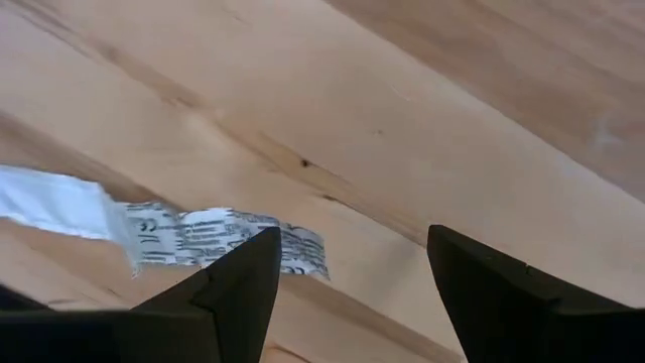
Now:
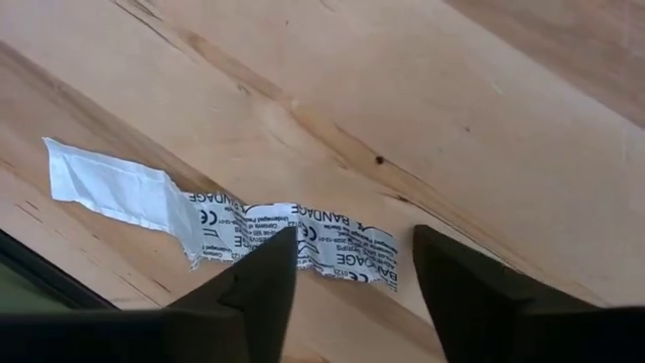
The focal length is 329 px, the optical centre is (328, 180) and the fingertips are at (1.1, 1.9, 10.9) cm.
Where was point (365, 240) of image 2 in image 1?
[295, 238]
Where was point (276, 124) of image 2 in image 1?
[203, 133]
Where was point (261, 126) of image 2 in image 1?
[188, 135]
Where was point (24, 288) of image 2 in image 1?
out of view
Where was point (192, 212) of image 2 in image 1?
[131, 220]
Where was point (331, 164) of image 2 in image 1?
[259, 169]
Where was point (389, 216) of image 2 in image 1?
[318, 215]
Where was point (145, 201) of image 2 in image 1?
[82, 212]
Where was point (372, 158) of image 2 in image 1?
[298, 162]
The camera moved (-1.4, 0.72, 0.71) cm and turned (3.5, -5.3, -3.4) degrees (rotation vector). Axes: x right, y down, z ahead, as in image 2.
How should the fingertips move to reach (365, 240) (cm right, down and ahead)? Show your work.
Match in image 1: (295, 238)
Lens distortion: small
Corrected for the turn = (295, 238) rotated by (-3.5, 5.3, 3.4) degrees = (321, 257)
Disparity in x = 321 − 365 = -44 px
Pixels from centre = 321 − 328 = -7 px
Depth = (focal length × move right − pixels from centre × move ahead) / disparity = (329 × (-1.4) − (-7) × 0.71) / (-44) = (-460.6 − (-4.97)) / (-44) = -455.63 / (-44) = 10.4 cm
Right of the camera = (x − centre x) × depth / focal length = (365 − 328) × 10.4 / 329 = 1.2 cm
Down from the camera = (y − centre y) × depth / focal length = (240 − 180) × 10.4 / 329 = 1.9 cm
Offset = (right, down, depth) − fingertips = (1.2, 1.9, 10.4) − (1.1, 1.9, 10.9) = (0.1, 0.0, -0.5) cm
Between the fingers? yes
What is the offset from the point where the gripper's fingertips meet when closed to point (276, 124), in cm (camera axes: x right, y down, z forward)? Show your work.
Match in image 1: (203, 133)
Lens distortion: small
Corrected for the turn = (203, 133) rotated by (-3.5, 5.3, 3.4) degrees = (240, 148)
Disparity in x = 240 − 276 = -36 px
Pixels from centre = 240 − 328 = -88 px
Depth = (focal length × move right − pixels from centre × move ahead) / disparity = (329 × (-1.4) − (-88) × 0.71) / (-36) = (-460.6 − (-62.48)) / (-36) = -398.12 / (-36) = 11.1 cm
Right of the camera = (x − centre x) × depth / focal length = (276 − 328) × 11.1 / 329 = -1.8 cm
Down from the camera = (y − centre y) × depth / focal length = (124 − 180) × 11.1 / 329 = -1.9 cm
Offset = (right, down, depth) − fingertips = (-1.8, -1.9, 11.1) − (1.1, 1.9, 10.9) = (-2.9, -3.8, 0.2) cm
Between the fingers? no
